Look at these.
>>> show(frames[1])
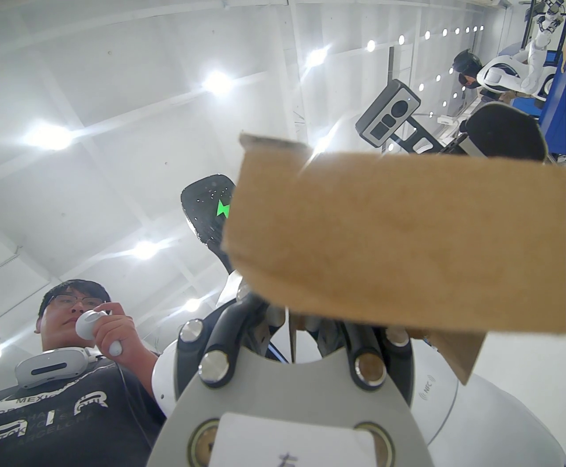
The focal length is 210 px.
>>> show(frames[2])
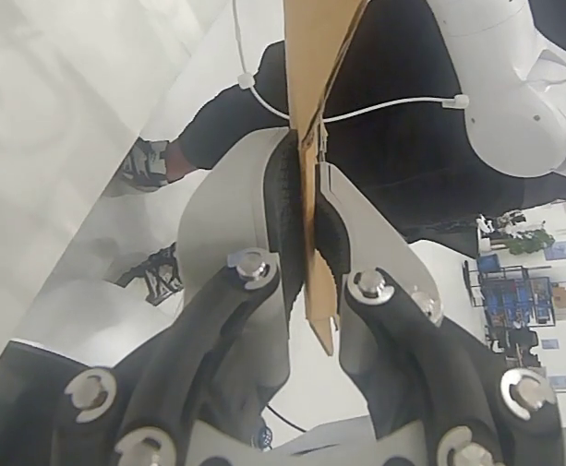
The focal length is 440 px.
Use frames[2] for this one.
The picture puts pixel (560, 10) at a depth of 20.2 inches.
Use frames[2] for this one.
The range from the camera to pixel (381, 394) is 3.5 inches.
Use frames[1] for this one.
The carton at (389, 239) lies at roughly 2.6 inches from the camera.
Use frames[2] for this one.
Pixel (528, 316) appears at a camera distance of 242.5 inches.
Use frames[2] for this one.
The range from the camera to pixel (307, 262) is 5.2 inches.
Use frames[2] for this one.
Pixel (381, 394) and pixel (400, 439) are 0.8 inches apart.
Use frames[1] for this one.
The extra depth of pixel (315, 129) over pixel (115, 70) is 73.6 inches.
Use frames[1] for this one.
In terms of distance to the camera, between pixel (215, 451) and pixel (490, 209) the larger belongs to pixel (490, 209).
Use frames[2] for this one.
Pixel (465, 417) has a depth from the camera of 2.6 inches.
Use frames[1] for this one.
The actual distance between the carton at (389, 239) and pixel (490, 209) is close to 1.2 inches.
